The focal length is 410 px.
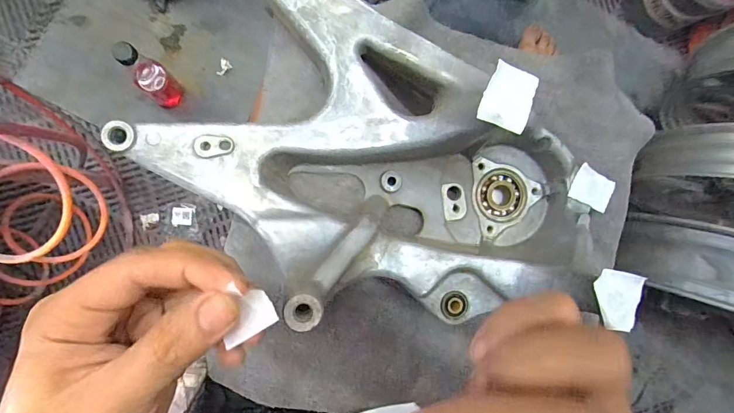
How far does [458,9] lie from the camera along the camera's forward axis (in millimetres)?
821

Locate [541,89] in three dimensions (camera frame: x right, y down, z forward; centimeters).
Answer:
(17.1, -11.4, 39.7)

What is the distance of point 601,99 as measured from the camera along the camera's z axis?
37.2 cm

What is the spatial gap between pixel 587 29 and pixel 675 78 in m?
0.198

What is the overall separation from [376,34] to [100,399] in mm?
275

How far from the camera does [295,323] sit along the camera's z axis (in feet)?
0.727

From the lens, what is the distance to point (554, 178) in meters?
0.358

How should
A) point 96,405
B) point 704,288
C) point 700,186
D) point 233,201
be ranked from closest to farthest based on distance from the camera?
point 96,405, point 233,201, point 704,288, point 700,186

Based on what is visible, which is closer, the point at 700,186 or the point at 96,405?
the point at 96,405

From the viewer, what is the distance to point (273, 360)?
32.8cm

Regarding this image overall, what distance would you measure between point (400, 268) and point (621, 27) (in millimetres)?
862

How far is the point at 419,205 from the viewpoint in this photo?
0.344 m

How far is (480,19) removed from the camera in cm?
82.6

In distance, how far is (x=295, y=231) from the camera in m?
0.283

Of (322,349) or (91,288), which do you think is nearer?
(91,288)

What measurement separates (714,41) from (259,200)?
2.882 feet

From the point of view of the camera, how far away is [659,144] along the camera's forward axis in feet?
2.478

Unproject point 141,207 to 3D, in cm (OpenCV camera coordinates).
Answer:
(-41.5, 0.2, 74.7)

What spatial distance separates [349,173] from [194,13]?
2.001 ft

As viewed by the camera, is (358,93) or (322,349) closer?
(358,93)

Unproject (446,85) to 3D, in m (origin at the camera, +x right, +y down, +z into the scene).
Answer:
(0.058, -0.088, 0.296)

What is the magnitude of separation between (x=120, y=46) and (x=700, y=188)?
0.933 m

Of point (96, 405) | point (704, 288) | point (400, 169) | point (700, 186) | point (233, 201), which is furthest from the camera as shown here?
point (700, 186)
